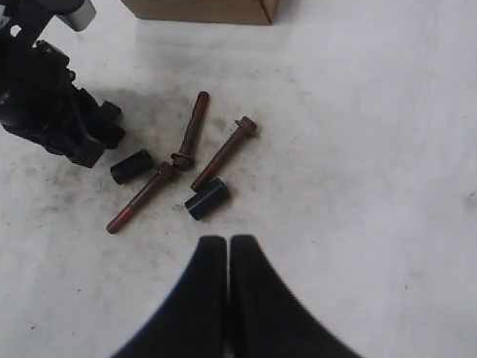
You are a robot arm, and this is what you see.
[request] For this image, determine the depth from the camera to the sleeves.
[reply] Around 374 mm
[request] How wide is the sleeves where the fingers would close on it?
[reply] Around 18 mm
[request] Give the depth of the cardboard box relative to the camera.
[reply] Around 418 mm
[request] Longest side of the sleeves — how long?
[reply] Around 37 mm
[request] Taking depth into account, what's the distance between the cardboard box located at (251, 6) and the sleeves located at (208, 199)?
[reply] Around 174 mm
